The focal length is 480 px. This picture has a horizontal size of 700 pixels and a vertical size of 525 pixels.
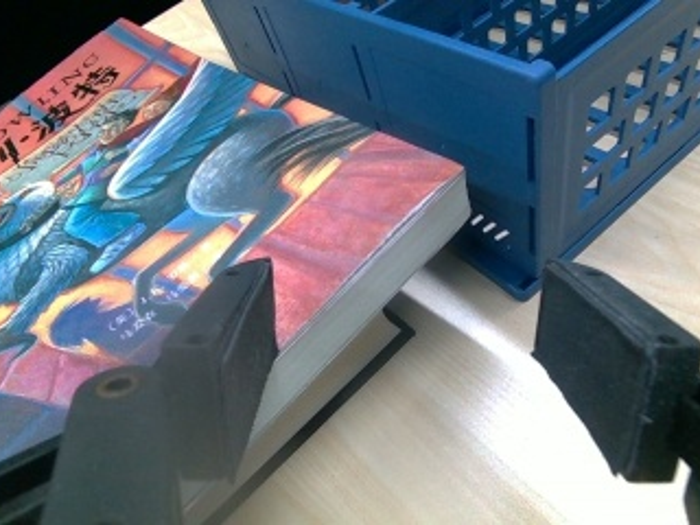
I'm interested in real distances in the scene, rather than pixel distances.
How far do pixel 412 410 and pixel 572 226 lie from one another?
0.090 metres

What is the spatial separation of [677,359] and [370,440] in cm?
12.2

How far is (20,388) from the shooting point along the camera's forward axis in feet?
0.457

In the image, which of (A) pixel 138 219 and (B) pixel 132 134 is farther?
(B) pixel 132 134

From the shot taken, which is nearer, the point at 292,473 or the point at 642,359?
the point at 642,359

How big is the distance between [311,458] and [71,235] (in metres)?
0.121

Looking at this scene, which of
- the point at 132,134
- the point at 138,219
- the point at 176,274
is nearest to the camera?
the point at 176,274

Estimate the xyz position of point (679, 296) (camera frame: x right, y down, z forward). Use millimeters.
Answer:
(119, 12, 167)

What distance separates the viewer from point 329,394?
18.3 cm

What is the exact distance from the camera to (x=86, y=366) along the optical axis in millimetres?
137

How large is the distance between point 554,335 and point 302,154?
101 millimetres

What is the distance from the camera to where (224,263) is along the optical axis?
0.469 ft

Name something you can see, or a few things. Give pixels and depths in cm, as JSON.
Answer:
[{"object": "dark flat book", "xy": [348, 370], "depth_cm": 18.6}]

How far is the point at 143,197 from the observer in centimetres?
17.7

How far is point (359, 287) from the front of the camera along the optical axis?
0.126 m

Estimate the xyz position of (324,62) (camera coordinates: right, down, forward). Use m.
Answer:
(-0.011, -0.087, 0.206)

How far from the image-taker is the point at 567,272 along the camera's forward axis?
0.295 feet

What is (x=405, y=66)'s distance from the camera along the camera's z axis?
0.522 ft
